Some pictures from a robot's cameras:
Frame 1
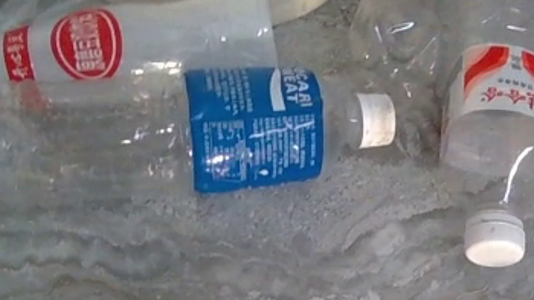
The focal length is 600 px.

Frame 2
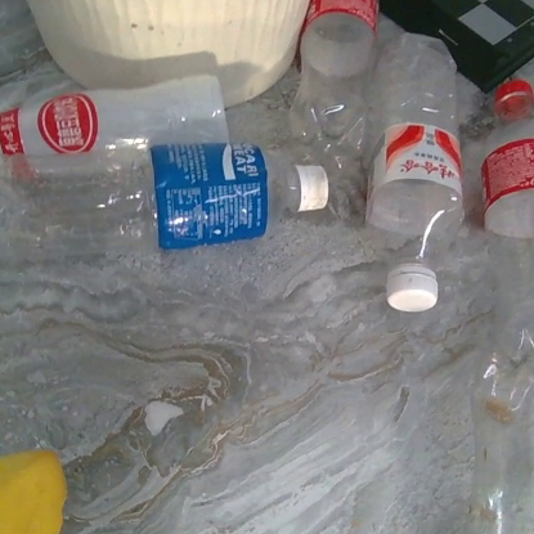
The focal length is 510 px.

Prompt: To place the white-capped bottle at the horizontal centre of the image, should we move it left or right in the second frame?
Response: left

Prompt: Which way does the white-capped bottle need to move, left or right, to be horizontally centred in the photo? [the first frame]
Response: left

